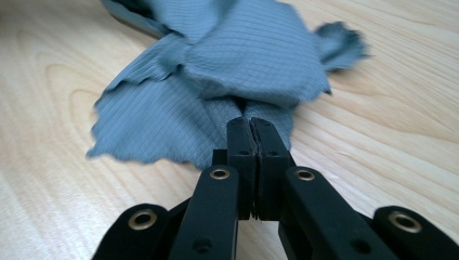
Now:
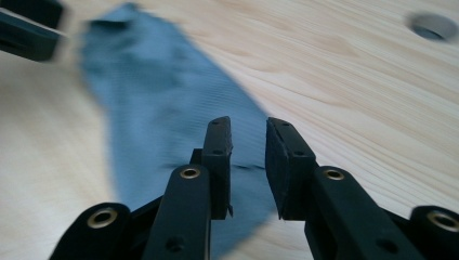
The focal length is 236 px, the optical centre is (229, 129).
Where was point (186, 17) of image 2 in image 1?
out of view
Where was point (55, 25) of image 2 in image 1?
out of view
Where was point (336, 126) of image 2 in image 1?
[430, 41]
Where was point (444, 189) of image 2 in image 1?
out of view
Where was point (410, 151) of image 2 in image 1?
out of view
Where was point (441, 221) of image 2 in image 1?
on the gripper
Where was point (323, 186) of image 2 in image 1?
on the gripper
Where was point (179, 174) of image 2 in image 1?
on the gripper
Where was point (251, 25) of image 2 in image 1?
out of view
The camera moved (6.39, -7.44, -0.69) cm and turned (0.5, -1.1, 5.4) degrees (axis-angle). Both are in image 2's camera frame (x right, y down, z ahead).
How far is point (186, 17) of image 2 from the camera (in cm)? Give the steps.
In image 1: out of view, so can't triangulate
Estimated depth ≈ 25.5 cm
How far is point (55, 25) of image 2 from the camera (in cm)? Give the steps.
In image 1: out of view, so can't triangulate
Estimated depth ≈ 18.2 cm
